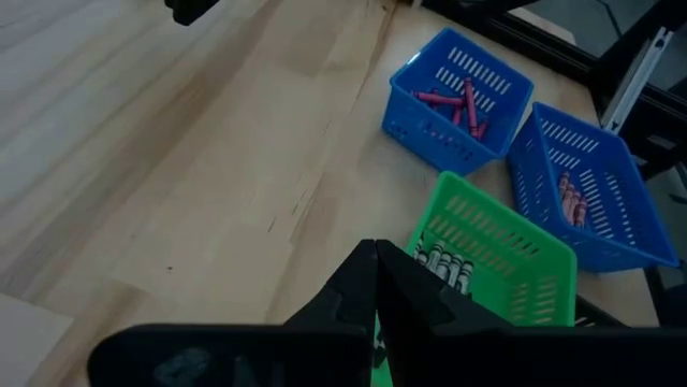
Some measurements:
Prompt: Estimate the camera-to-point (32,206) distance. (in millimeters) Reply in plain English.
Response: It's roughly 205 mm from the lens.

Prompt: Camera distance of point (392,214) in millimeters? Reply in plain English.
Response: Looks like 286 mm.

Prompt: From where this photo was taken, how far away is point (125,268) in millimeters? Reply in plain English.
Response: Roughly 203 mm from the viewpoint.

